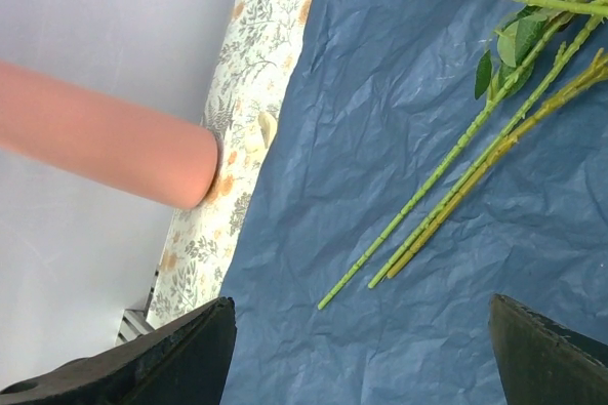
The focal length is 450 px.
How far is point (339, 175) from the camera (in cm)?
41.5
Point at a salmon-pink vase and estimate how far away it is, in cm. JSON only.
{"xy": [102, 137], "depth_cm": 52.4}
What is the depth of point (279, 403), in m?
0.41
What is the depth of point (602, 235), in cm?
23.9
